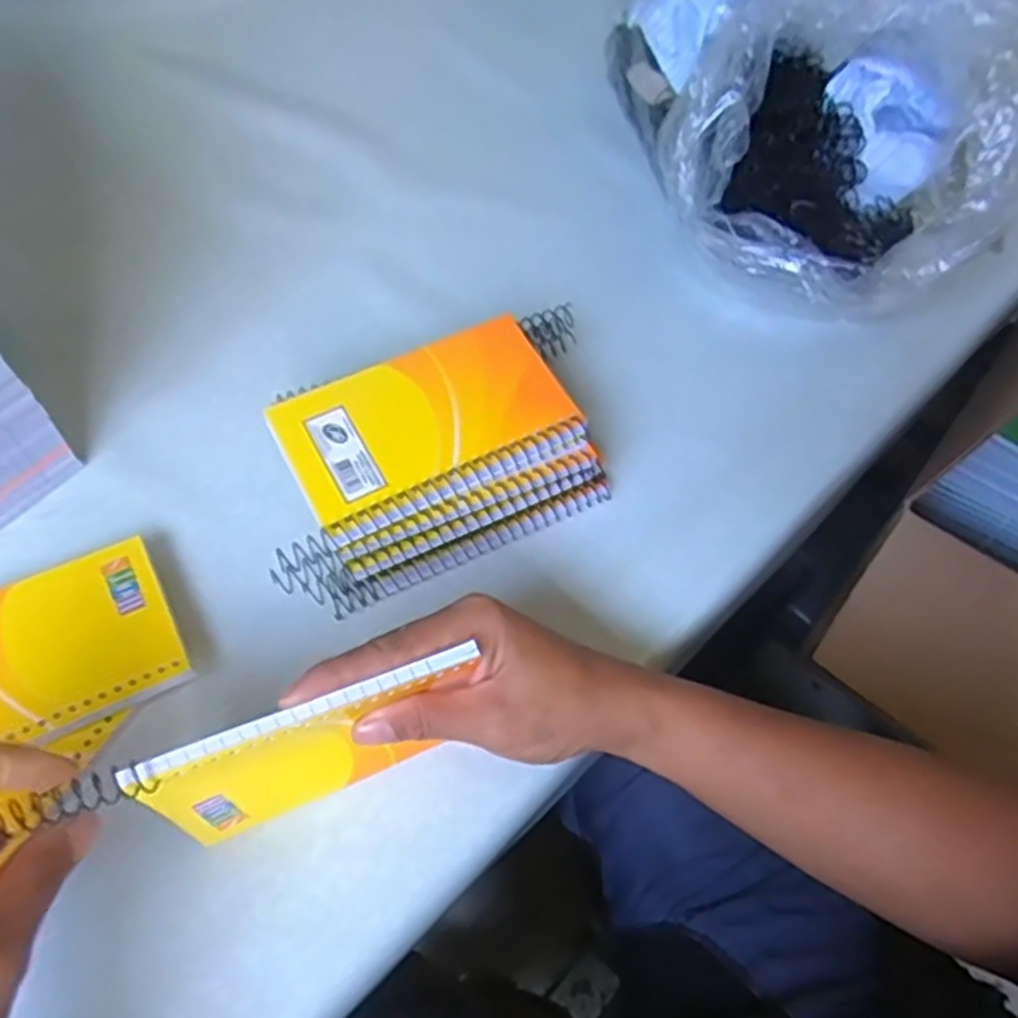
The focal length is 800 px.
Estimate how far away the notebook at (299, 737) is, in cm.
31.7
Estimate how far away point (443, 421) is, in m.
0.371
